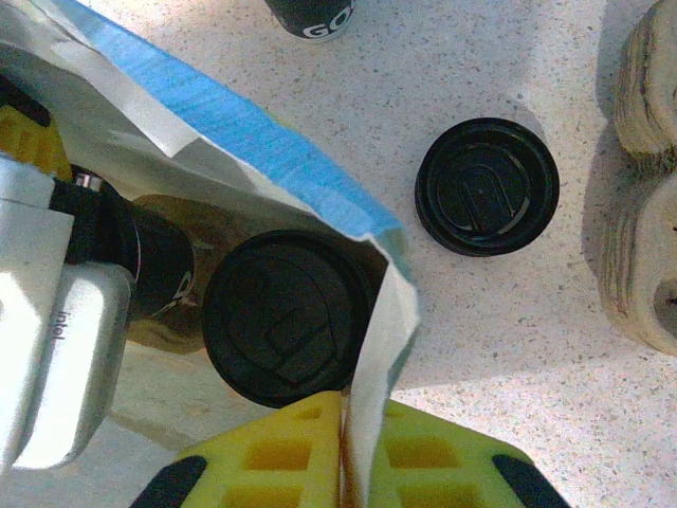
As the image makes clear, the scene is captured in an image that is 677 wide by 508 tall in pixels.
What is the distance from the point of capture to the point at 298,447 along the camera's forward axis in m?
0.070

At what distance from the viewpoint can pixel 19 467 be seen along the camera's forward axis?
0.263 feet

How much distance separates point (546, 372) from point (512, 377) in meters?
0.024

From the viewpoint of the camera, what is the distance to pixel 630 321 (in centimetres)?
22.7

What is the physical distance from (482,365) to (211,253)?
213mm

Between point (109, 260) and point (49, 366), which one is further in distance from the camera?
point (109, 260)

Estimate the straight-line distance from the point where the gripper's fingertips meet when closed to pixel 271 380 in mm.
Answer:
111

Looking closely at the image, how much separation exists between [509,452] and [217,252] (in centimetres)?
26.0

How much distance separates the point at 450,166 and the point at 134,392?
24.0 centimetres

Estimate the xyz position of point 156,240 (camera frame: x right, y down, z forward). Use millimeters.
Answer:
(-96, -9, 216)

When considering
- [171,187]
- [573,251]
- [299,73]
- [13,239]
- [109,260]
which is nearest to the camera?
[13,239]

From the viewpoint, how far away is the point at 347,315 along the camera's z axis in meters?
0.192

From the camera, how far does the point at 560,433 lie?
0.294 m

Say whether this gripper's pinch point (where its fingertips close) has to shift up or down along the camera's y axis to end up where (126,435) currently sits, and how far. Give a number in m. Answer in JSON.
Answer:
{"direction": "down", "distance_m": 0.049}

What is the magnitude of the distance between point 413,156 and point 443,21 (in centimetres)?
10.7

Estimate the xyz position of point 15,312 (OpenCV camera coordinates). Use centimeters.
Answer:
(-5.8, 1.0, 7.3)

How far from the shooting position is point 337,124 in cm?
32.3

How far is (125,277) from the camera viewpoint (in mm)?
96

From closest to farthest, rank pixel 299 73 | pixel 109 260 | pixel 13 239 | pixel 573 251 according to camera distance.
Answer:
pixel 13 239
pixel 109 260
pixel 573 251
pixel 299 73

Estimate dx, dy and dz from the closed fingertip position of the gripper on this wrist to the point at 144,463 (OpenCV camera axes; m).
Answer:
(-0.087, 0.055, 0.086)

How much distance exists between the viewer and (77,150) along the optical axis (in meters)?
0.203

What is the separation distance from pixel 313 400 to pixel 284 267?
4.72 inches

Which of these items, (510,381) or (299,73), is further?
(299,73)

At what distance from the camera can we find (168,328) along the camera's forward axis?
286mm

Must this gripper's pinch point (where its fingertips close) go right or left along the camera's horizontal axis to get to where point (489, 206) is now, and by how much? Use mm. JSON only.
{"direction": "right", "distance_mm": 101}

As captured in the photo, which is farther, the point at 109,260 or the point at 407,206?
the point at 407,206

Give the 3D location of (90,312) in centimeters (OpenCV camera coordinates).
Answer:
(-4.9, 1.1, 8.1)
